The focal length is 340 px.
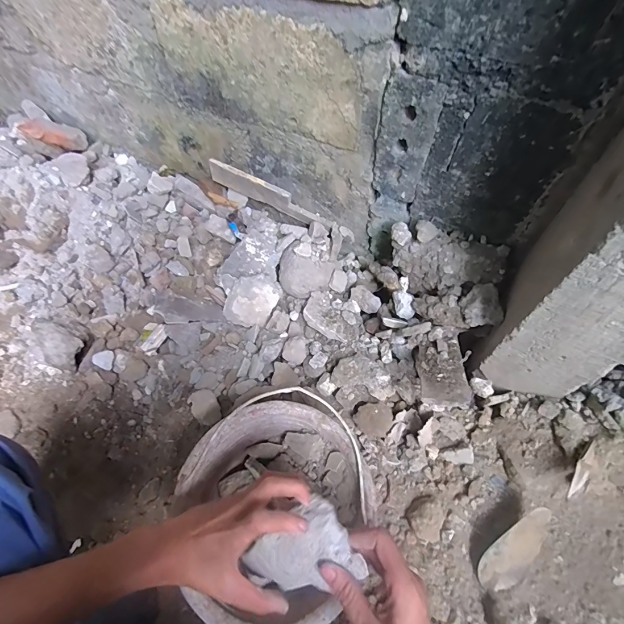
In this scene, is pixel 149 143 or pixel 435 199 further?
pixel 149 143

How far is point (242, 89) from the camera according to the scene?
553mm

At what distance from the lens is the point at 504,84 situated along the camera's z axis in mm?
383

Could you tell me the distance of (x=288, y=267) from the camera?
66.2cm

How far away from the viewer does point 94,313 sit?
704 mm

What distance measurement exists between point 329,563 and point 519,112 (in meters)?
0.520

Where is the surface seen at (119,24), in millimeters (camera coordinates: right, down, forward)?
(-327, -489, 580)

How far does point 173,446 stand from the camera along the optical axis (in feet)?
2.040

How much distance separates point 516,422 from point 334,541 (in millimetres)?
369

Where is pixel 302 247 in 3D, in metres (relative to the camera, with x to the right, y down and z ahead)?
(-0.018, -0.123, 0.650)

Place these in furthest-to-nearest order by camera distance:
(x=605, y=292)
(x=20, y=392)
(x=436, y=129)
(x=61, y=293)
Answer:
1. (x=61, y=293)
2. (x=20, y=392)
3. (x=436, y=129)
4. (x=605, y=292)

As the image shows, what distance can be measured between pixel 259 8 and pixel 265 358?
1.679ft

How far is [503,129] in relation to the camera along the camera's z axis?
16.38 inches

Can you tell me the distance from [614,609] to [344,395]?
1.436 feet

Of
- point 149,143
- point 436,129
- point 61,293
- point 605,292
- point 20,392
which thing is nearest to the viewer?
point 605,292

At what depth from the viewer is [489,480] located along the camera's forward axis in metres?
0.514

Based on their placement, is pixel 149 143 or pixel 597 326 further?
pixel 149 143

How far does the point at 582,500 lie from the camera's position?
1.591 ft

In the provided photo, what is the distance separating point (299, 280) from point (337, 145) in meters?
0.238

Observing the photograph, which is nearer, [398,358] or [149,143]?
[398,358]

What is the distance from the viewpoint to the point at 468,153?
0.458m

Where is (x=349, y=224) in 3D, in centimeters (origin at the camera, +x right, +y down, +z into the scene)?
(7.3, -17.3, 67.3)

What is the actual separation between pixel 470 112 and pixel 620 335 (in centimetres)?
30.9
